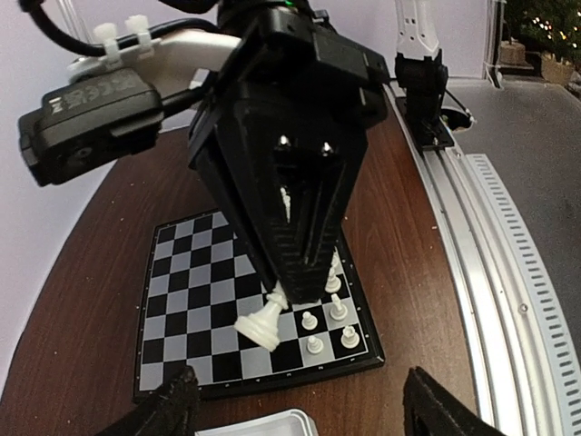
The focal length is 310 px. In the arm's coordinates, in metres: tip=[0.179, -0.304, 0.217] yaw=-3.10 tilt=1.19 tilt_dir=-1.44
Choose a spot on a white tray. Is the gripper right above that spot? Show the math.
White tray: at (291, 422)
Going straight down, the gripper lands at: (349, 432)
Gap right in the picture ≈ -0.047 m
Gap up in the picture ≈ 0.008 m
Picture right, in the arm's axes = (cos(yaw), sin(yaw)) = (cos(-3.10), sin(-3.10)) = (-0.999, -0.042)
Picture up, in the arm's axes = (-sin(yaw), cos(yaw)) = (0.042, -0.999)
Move = gap right · picture right + gap up · picture up = -0.047 · (-0.999, -0.042) + 0.008 · (0.042, -0.999) = (0.047, -0.006) m
New position = tip + move = (0.179, -0.304) + (0.047, -0.006) = (0.226, -0.310) m
Distance to move = √(0.047² + (-0.006)²) = 0.047 m
Lined up (within 0.02 m)? 0.047 ≥ 0.02, so no
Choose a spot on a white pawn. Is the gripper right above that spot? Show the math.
White pawn: at (349, 340)
Going straight down, the gripper lands at: (349, 432)
Gap right in the picture ≈ 0.008 m
Gap up in the picture ≈ 0.087 m
Picture right, in the arm's axes = (cos(yaw), sin(yaw)) = (cos(-3.10), sin(-3.10)) = (-0.999, -0.042)
Picture up, in the arm's axes = (-sin(yaw), cos(yaw)) = (0.042, -0.999)
Move = gap right · picture right + gap up · picture up = 0.008 · (-0.999, -0.042) + 0.087 · (0.042, -0.999) = (-0.004, -0.087) m
New position = tip + move = (0.179, -0.304) + (-0.004, -0.087) = (0.175, -0.391) m
Distance to move = √((-0.004)² + (-0.087)²) = 0.087 m
Lined up (within 0.02 m)? 0.087 ≥ 0.02, so no
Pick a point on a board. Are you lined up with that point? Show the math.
Board: at (202, 282)
Going straight down, the gripper lands at: (349, 432)
Gap right in the picture ≈ -0.168 m
Gap up in the picture ≈ 0.176 m
Picture right, in the arm's axes = (cos(yaw), sin(yaw)) = (cos(-3.10), sin(-3.10)) = (-0.999, -0.042)
Picture up, in the arm's axes = (-sin(yaw), cos(yaw)) = (0.042, -0.999)
Move = gap right · picture right + gap up · picture up = -0.168 · (-0.999, -0.042) + 0.176 · (0.042, -0.999) = (0.175, -0.169) m
New position = tip + move = (0.179, -0.304) + (0.175, -0.169) = (0.354, -0.473) m
Distance to move = √(0.175² + (-0.169)²) = 0.243 m
Lined up (within 0.02 m)? 0.243 ≥ 0.02, so no
